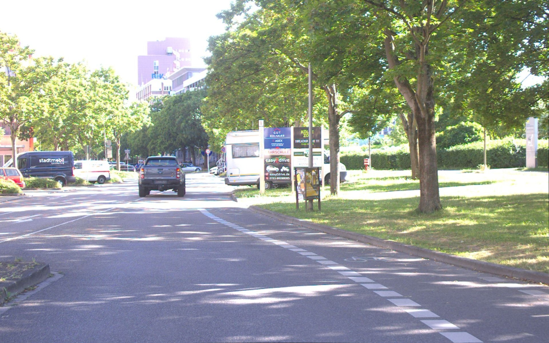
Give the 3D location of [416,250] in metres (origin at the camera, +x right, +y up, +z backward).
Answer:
(2.39, -1.36, -16.29)

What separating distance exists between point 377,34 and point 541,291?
11055 millimetres

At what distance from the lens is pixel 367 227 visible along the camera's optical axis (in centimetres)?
2171

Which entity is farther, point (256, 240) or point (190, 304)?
point (256, 240)

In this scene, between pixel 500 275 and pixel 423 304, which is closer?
pixel 423 304

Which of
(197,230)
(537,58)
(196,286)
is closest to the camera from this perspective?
(196,286)

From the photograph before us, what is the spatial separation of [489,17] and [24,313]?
2297cm

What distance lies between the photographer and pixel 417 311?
33.3 feet

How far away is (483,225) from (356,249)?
470 cm

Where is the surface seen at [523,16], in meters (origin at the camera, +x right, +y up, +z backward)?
(8.17, 4.89, -31.92)

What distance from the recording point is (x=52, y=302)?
10.6 m

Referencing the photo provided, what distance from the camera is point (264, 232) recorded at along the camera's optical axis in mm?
21684

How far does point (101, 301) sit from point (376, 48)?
13890mm

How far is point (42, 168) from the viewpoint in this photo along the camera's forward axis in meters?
63.6

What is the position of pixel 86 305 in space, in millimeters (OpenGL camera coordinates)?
(-1975, -1448, -10403)

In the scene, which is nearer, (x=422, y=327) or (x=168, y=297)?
(x=422, y=327)

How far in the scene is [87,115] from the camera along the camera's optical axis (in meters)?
71.4

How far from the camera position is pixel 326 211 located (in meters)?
27.4

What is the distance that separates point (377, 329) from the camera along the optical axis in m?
8.98

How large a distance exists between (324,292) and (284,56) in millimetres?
19664

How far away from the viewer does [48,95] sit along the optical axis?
61.8 meters

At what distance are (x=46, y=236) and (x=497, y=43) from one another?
1965 centimetres

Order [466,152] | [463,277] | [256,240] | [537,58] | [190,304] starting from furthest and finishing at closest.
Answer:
[466,152], [537,58], [256,240], [463,277], [190,304]
